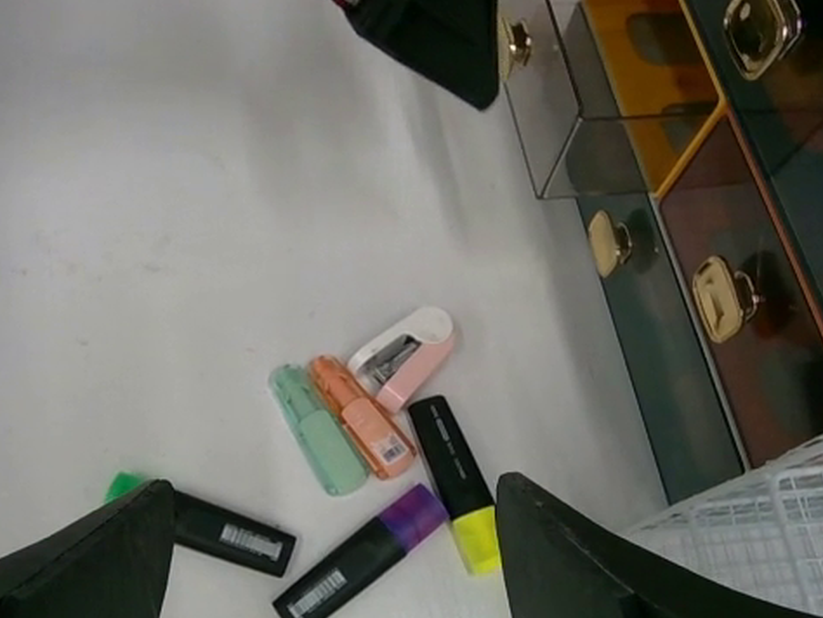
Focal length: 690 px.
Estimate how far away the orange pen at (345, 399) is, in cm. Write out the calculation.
Real size ~ 8.6 cm
Edges: (313, 359), (403, 472)
Size in the image = sqrt((403 - 313)**2 + (472 - 359)**2) = 144 px
Depth = focal length * real size / size in the image = 690 * 8.6 / 144 = 41.2 cm
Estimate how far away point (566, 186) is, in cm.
37.1
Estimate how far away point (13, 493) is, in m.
0.38
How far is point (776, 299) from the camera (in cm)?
29.3
